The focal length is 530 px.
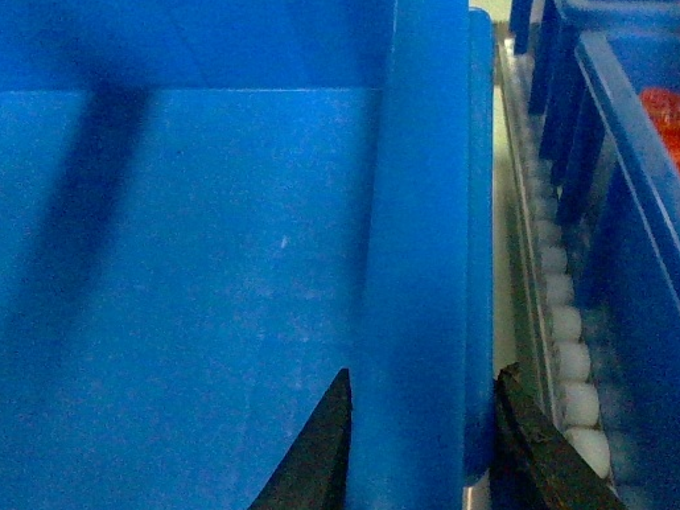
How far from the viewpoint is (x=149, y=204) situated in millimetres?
290

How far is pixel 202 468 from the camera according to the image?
0.223m

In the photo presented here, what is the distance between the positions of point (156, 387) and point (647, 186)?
9.57 inches

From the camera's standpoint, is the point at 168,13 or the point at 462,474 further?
the point at 168,13

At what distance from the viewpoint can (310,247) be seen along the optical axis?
26.4 centimetres

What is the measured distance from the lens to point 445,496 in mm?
75

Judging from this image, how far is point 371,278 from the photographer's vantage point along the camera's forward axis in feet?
0.293

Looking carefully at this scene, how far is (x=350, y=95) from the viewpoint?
0.303 metres

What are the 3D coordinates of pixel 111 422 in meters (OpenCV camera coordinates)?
(-0.101, 0.075, 0.239)

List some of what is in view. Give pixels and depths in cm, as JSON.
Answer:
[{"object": "blue box", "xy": [674, 201], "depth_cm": 22.3}]

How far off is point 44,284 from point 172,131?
0.351ft

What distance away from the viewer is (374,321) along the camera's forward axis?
0.283ft

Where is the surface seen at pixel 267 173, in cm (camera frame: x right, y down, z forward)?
(-3.8, -4.3, 28.7)

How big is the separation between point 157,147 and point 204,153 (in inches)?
1.13

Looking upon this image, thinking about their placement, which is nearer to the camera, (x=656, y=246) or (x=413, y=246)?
(x=413, y=246)

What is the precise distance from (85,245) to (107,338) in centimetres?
5.7

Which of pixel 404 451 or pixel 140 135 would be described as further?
pixel 140 135

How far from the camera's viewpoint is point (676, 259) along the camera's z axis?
205 millimetres
